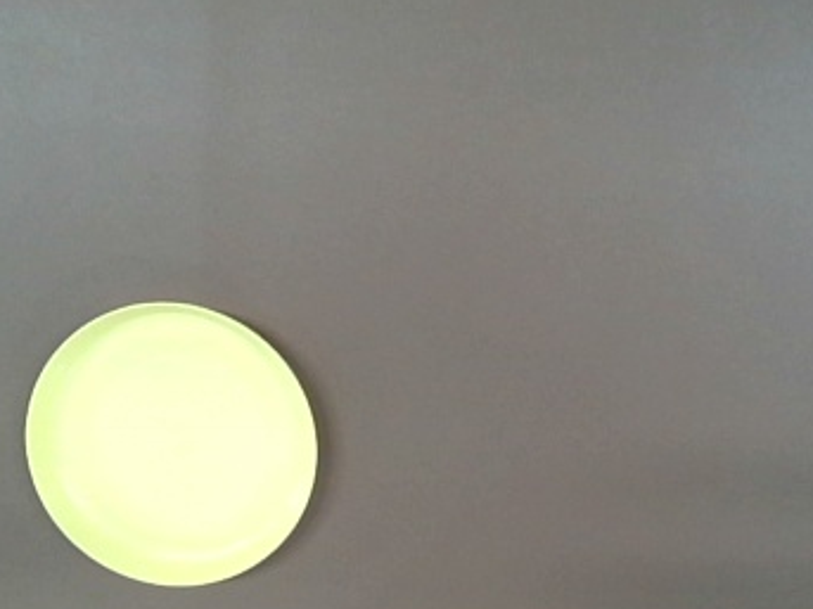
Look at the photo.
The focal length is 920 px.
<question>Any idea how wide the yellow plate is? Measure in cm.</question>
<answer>about 18.5 cm</answer>
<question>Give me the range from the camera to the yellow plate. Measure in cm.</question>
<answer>about 59.2 cm</answer>
